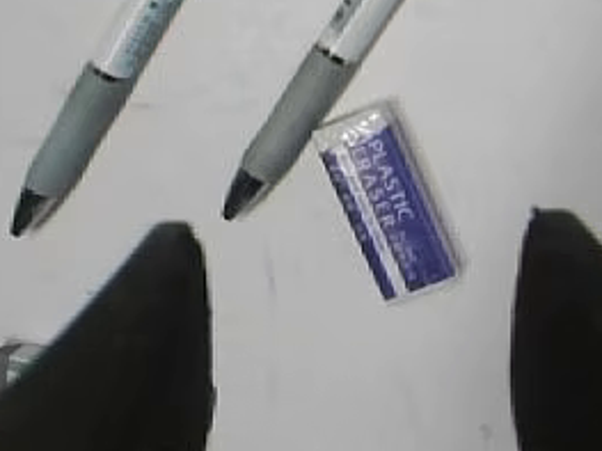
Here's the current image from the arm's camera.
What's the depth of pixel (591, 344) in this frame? ~9.3 cm
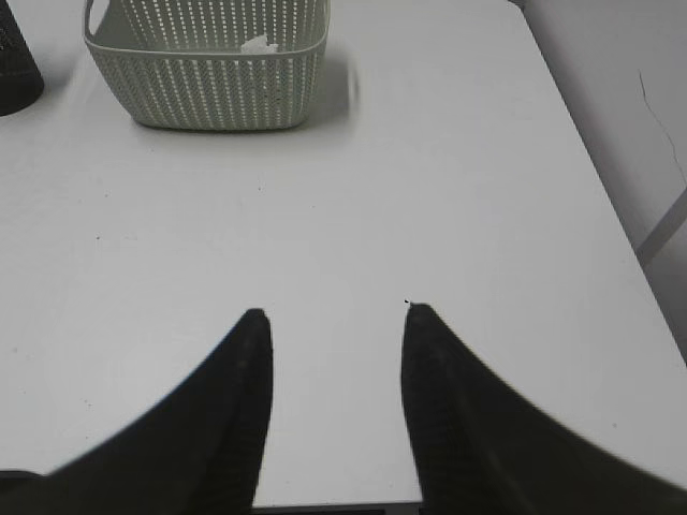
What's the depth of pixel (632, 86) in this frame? ~46.3 cm
